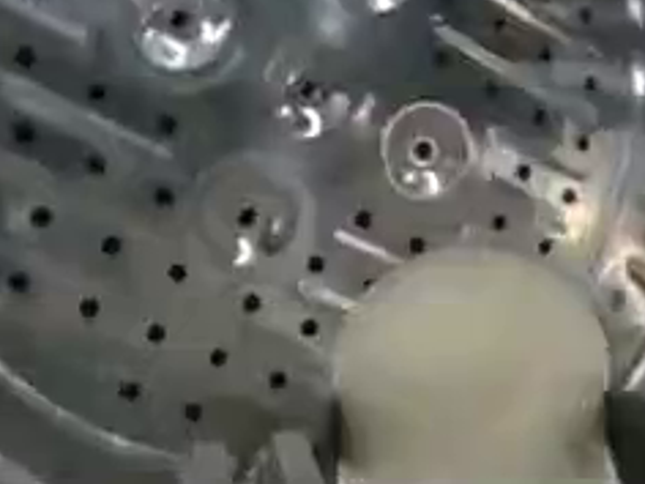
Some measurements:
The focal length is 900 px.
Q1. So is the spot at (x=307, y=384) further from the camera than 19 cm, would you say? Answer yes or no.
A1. Yes

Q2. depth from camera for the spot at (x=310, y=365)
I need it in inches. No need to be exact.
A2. ~13 in

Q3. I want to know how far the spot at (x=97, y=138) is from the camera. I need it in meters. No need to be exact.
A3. ~0.31 m

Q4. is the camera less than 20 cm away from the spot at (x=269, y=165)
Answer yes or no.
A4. No

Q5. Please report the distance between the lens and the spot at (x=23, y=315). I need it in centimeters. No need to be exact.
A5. ~31 cm

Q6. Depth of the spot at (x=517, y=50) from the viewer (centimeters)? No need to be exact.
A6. ~34 cm

